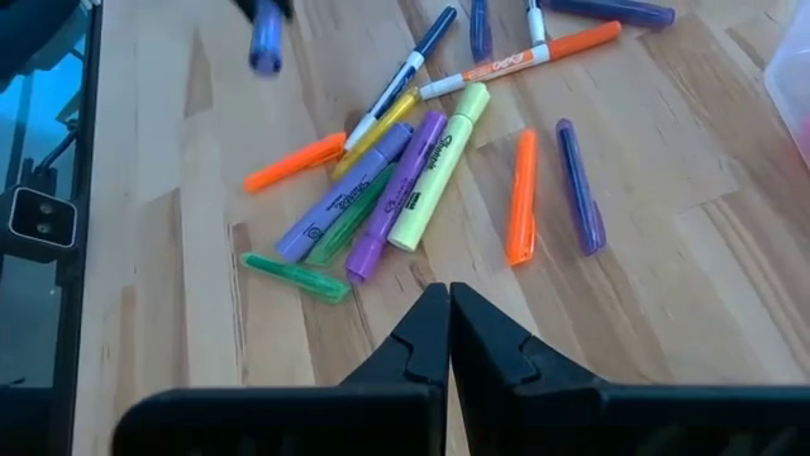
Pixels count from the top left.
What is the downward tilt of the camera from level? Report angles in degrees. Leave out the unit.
62
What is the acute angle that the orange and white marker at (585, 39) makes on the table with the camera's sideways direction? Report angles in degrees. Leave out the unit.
8
